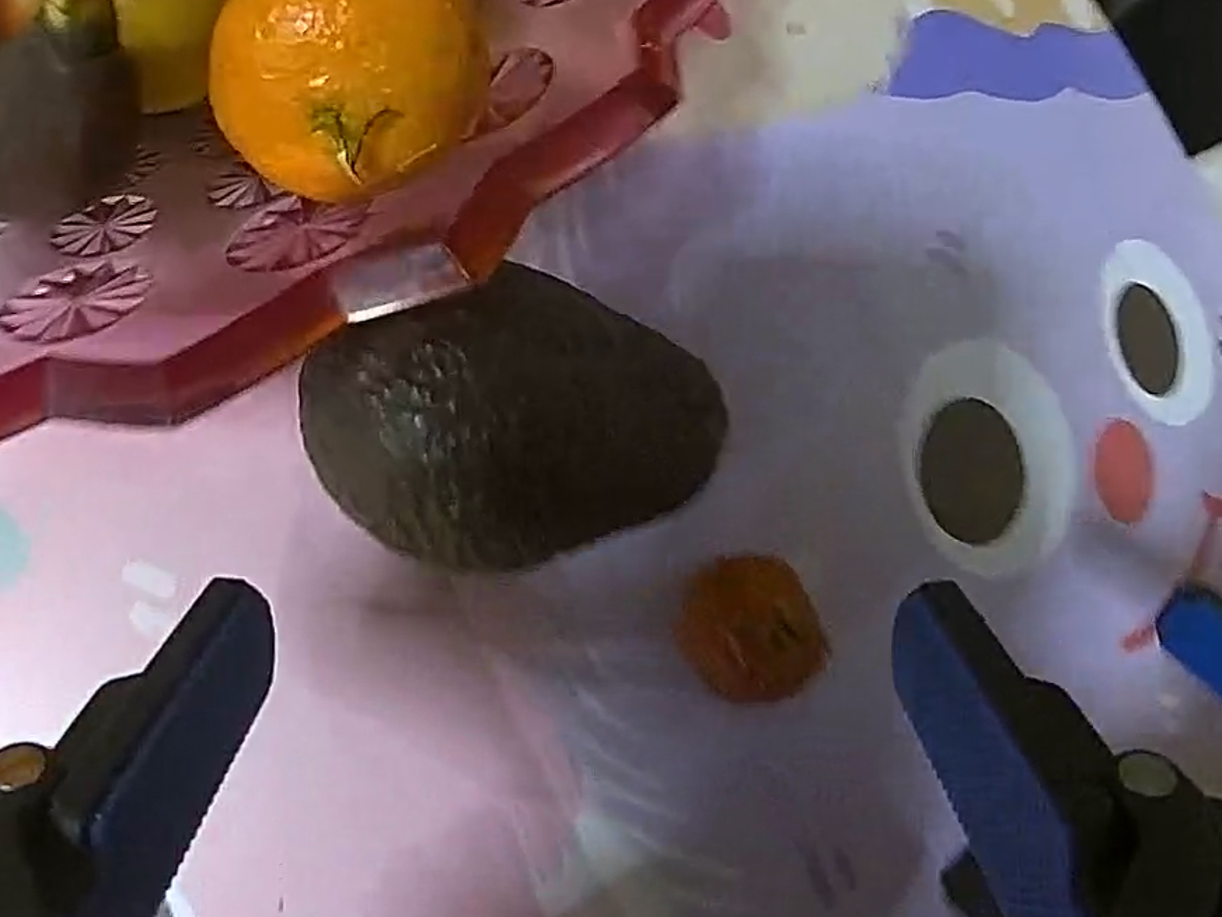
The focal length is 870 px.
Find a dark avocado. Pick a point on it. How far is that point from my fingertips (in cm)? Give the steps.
Where the fingertips would meet: pixel (572, 586), depth ≈ 13.1 cm
Dark avocado: pixel (503, 425), depth ≈ 13.4 cm
Forward = object depth - fingertip depth = 13.4 - 13.1 = 0.3 cm
Right of the fingertips ≈ -1.1 cm
Down from the fingertips ≈ -2.5 cm
Straight-line distance = √(forward² + right² + down²) = √(0.3² + (-1.1)² + (-2.5)²) = 2.7 cm
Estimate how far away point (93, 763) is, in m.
0.069
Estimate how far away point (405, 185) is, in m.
0.133
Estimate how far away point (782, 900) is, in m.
0.175
